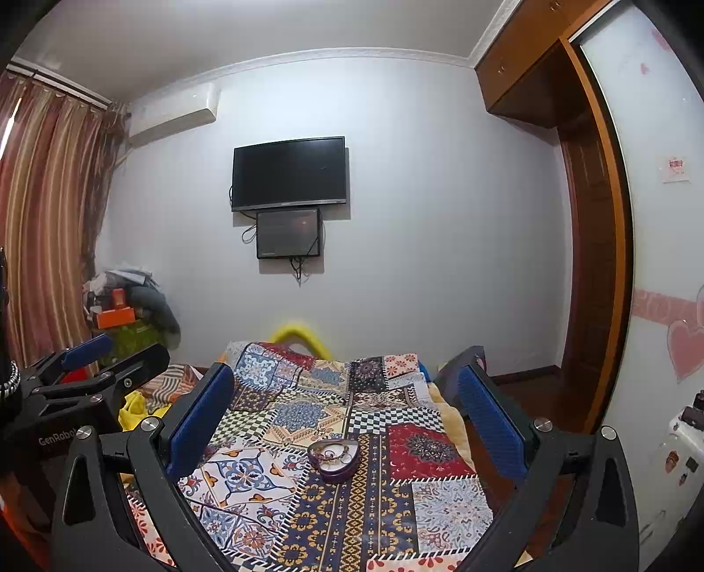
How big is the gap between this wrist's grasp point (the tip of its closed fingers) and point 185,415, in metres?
0.077

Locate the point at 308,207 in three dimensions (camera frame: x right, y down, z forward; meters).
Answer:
(-0.207, -0.500, 1.575)

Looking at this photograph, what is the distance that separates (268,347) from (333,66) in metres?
1.944

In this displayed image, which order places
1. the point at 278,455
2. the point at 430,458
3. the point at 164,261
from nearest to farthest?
the point at 430,458 → the point at 278,455 → the point at 164,261

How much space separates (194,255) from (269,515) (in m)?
1.767

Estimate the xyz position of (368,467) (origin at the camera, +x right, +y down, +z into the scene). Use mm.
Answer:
(47, 323, 422)

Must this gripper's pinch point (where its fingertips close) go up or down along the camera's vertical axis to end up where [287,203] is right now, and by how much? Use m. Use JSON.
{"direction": "up", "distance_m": 0.568}

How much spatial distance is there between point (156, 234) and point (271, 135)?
3.689 ft

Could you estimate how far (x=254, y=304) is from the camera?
5.629ft

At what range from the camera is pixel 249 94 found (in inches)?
60.46

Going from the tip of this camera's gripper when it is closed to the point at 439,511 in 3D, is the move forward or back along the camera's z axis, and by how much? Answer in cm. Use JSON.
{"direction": "forward", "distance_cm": 15.6}

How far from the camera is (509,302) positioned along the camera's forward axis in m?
1.661

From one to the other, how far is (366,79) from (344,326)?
1752 mm

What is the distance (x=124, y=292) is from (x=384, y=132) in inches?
78.17

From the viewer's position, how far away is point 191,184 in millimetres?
1630

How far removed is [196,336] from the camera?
1.757m

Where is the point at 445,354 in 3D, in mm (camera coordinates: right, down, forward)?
(693, 429, 1718)

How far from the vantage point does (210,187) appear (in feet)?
5.349

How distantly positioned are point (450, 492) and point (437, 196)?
5.348ft

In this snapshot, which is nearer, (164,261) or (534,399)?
(534,399)

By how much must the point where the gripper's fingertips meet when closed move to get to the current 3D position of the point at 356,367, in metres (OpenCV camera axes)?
(0.053, 0.262, 0.910)

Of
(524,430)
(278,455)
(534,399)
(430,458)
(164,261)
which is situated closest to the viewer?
(524,430)

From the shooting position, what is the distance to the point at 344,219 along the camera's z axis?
1633mm

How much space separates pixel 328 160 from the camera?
1524 mm

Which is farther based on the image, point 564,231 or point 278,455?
point 564,231

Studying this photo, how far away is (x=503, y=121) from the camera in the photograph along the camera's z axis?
1491mm
